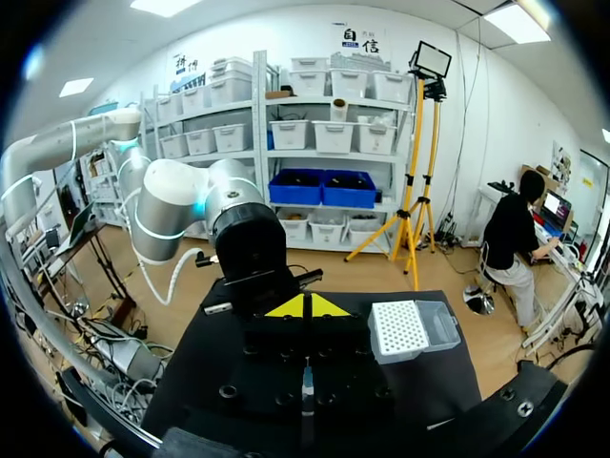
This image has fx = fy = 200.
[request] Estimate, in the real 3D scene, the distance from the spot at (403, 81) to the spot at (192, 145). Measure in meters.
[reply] 1.86
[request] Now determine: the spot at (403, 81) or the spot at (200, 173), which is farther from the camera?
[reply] spot at (403, 81)
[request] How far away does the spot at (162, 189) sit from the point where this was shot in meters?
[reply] 0.22
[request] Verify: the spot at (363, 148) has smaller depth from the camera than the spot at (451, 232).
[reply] Yes
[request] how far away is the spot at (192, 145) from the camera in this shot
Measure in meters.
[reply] 1.55
